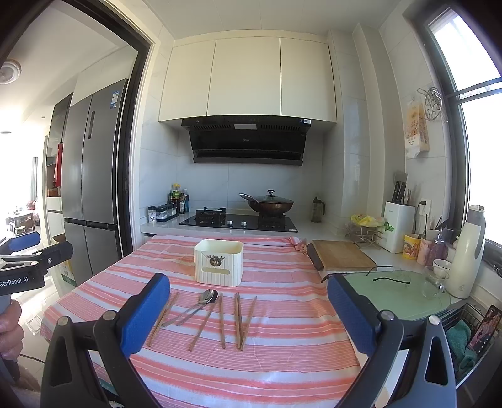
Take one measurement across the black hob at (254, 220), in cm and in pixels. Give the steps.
Physical span: about 70.1 cm
Opposite edges: (194, 215), (293, 224)
Span in the image = sqrt((293 - 194)^2 + (224 - 215)^2) = 99 px
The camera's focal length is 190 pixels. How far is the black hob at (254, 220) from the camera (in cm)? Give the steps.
Distance = focal length * physical span / span in the image = 190 * 70.1 / 99 = 134.5 cm
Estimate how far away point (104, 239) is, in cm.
112.0
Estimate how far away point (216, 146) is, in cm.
142.4
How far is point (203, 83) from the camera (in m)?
1.11
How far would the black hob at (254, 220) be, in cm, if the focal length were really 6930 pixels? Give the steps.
Distance = focal length * physical span / span in the image = 6930 * 70.1 / 99 = 4907.0 cm
